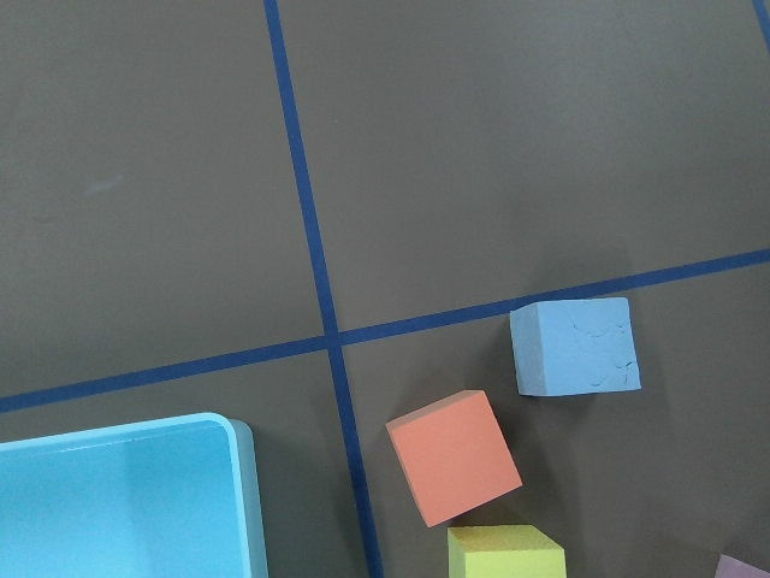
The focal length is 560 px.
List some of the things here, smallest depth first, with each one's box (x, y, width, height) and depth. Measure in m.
- yellow cube: [448, 525, 119, 53]; 0.330 m
- orange cube: [386, 390, 136, 137]; 0.334 m
- light blue cube: [510, 297, 131, 99]; 0.351 m
- light blue plastic bin: [0, 413, 267, 165]; 0.375 m

